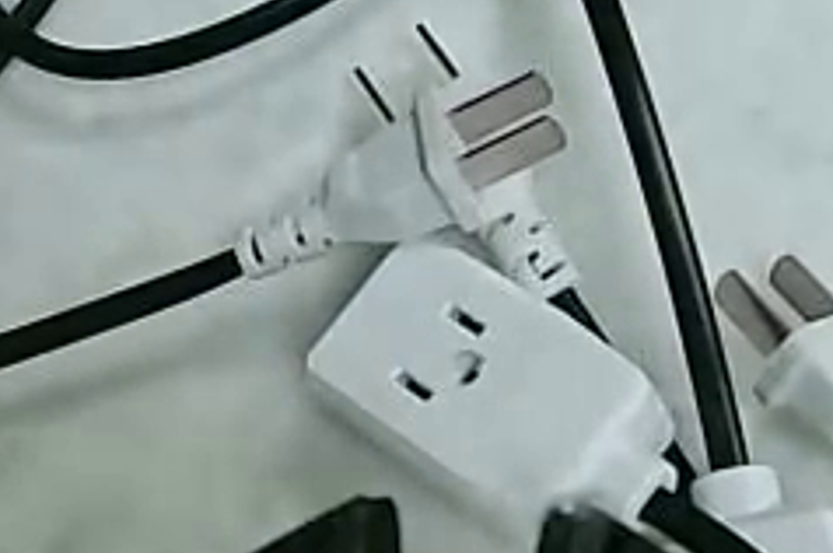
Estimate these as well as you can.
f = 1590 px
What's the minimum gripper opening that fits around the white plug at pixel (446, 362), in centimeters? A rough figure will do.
3 cm.
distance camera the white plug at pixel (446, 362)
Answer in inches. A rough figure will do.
9 in.
